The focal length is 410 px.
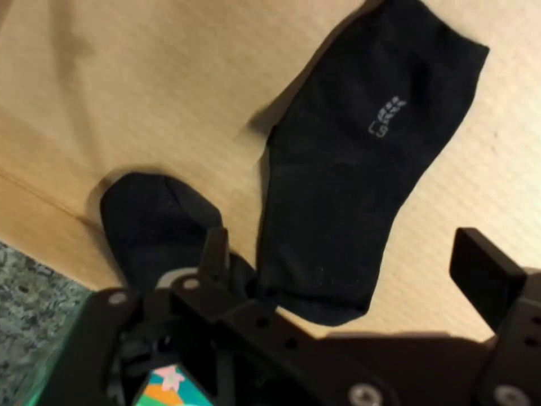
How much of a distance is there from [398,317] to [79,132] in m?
0.24

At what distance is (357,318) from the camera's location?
0.934ft

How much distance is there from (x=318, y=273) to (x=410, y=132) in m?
0.10

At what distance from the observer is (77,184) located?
0.25 m

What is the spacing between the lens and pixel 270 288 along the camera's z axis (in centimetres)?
26.9

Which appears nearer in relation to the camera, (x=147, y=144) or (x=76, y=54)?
(x=76, y=54)

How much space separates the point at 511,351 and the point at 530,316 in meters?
0.02

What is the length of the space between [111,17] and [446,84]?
0.545 feet

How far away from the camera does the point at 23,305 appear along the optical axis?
0.31 m

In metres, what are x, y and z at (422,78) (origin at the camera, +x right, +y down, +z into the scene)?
(0.075, -0.061, 0.204)

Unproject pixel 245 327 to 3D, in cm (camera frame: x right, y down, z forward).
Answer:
(-0.5, 2.7, 9.0)

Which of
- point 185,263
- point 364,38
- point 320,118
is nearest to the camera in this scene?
point 364,38

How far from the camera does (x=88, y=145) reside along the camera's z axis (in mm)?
234

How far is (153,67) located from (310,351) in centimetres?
17.6

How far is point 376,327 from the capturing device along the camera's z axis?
306 mm

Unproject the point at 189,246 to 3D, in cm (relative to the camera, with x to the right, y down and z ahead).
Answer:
(-4.7, 2.5, 23.8)

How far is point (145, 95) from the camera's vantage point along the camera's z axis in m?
0.22

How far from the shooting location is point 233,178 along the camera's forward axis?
9.56 inches

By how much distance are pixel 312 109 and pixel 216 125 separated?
0.174 ft

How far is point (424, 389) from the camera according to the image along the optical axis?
0.268 ft

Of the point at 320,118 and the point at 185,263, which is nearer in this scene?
the point at 320,118

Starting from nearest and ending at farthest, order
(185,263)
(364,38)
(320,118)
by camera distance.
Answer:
(364,38)
(320,118)
(185,263)
